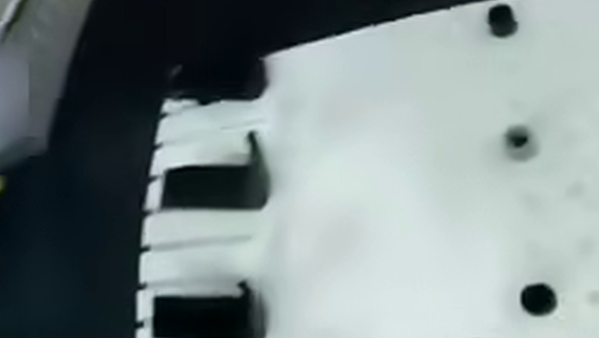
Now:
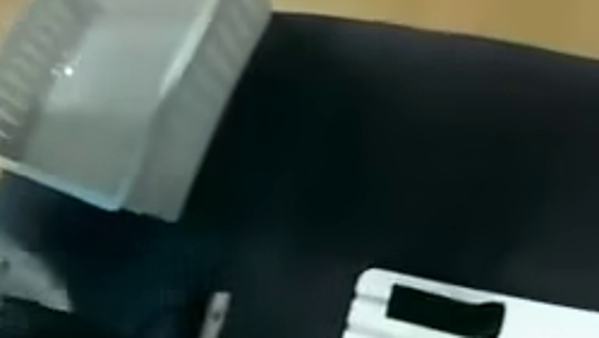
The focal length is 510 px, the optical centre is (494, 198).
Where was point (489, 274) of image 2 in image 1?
[280, 40]
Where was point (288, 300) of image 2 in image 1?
[115, 158]
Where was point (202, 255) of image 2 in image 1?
[57, 164]
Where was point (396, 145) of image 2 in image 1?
out of view
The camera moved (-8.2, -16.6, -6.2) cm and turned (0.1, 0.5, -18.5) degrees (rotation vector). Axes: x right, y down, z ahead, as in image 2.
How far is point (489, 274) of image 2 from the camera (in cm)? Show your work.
Match in image 1: (280, 40)
Lens distortion: too large to triangulate
Estimated depth ≈ 31.1 cm
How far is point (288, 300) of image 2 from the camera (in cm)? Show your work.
Match in image 1: (115, 158)
Lens distortion: too large to triangulate
Estimated depth ≈ 31.1 cm
